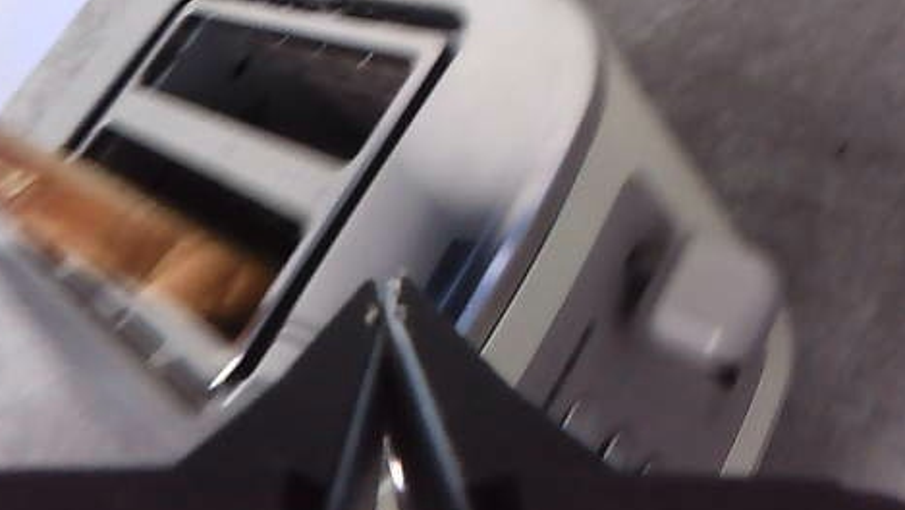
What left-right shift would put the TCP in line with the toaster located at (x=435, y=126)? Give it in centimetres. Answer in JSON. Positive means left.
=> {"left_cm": -1.1}
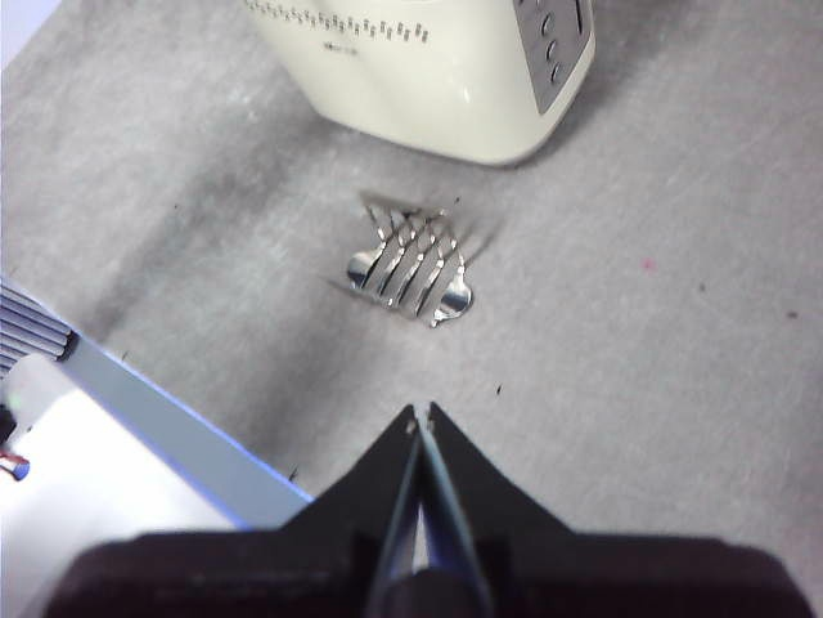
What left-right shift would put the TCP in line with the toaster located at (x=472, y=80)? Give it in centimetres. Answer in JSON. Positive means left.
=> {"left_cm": -3.2}
